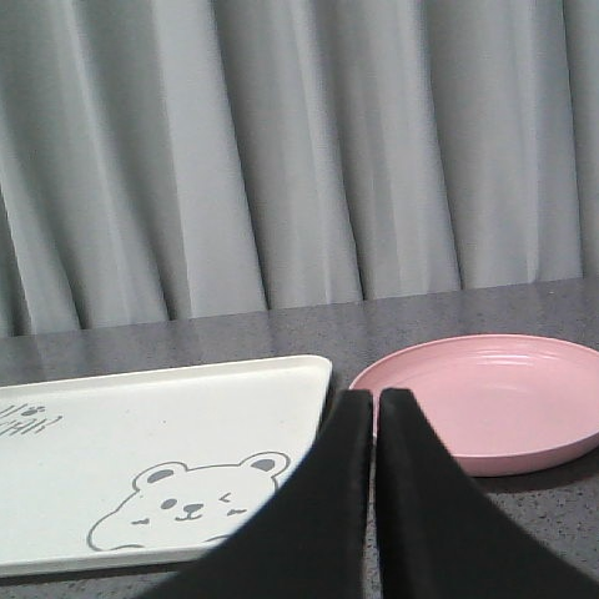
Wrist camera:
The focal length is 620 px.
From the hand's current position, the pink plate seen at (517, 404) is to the right.
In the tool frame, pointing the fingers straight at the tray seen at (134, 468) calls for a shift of 6.6 inches left and 8.2 inches down.
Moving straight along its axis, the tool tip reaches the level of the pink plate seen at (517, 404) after 11.5 inches.
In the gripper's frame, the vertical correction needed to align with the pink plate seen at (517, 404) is 7.0 inches down.
